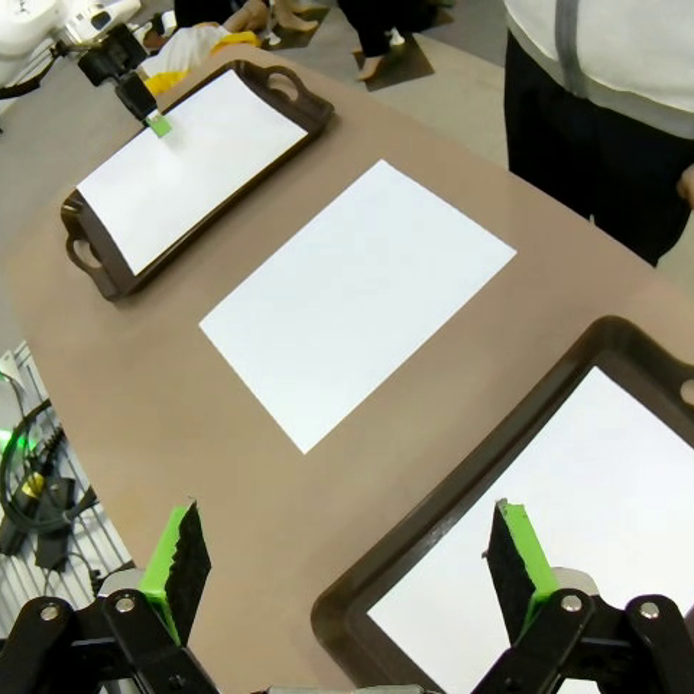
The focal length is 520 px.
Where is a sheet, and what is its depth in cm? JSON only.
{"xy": [360, 288], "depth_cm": 54.4}
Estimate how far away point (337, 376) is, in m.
0.513
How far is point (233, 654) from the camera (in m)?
0.432
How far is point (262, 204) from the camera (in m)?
0.630
